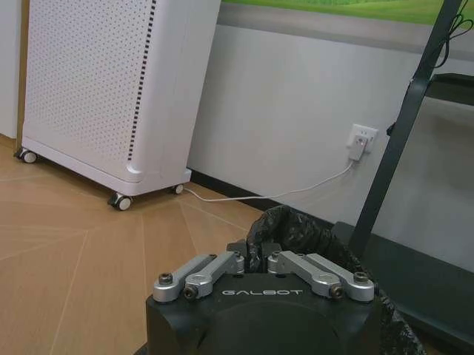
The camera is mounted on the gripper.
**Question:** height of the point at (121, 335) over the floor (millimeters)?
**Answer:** approximately 0mm

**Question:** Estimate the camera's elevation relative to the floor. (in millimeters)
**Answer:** approximately 424mm

